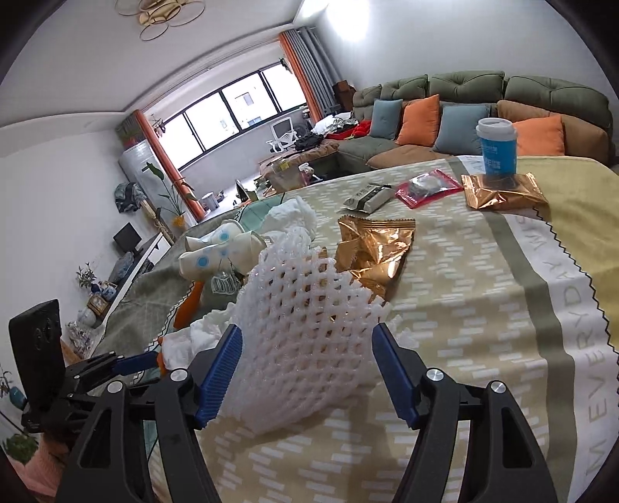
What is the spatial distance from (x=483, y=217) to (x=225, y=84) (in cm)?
526.1

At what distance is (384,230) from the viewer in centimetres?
21.9

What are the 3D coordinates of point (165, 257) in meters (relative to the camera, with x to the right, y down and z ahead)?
(-0.304, -0.020, 0.452)

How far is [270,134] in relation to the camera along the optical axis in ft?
14.072

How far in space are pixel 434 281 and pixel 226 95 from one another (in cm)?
538.2

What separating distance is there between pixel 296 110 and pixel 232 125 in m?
1.370

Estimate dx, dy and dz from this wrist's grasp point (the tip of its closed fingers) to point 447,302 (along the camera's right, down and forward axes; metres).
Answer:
(0.095, -0.012, 0.012)

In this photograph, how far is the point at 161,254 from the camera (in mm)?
2473

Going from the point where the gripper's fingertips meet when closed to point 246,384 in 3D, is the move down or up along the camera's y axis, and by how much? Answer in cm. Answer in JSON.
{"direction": "down", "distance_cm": 3.4}

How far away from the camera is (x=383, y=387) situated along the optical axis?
12.0 cm

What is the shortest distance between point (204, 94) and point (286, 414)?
17.405 feet

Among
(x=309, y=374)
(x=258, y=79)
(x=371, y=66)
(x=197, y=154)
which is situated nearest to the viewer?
(x=309, y=374)

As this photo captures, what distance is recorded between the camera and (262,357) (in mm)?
129

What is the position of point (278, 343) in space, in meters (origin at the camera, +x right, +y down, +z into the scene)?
(-0.015, 0.043, 0.129)

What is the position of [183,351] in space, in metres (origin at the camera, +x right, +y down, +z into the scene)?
(-0.109, 0.076, 0.184)

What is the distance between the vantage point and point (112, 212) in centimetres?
218.6

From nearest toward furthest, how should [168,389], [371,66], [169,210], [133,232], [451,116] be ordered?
[168,389] < [451,116] < [371,66] < [133,232] < [169,210]

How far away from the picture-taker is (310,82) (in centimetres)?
281.6

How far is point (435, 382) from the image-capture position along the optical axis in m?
0.065

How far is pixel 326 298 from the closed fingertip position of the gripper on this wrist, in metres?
0.022

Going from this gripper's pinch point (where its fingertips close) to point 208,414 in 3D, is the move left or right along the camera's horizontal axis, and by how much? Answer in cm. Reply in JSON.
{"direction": "left", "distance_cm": 3.4}

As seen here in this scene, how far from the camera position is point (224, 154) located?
4310 millimetres

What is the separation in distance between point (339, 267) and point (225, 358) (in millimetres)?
118

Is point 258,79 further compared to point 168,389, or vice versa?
point 258,79

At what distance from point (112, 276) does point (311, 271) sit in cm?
262.5

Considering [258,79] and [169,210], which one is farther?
[258,79]

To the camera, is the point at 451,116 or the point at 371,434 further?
the point at 451,116
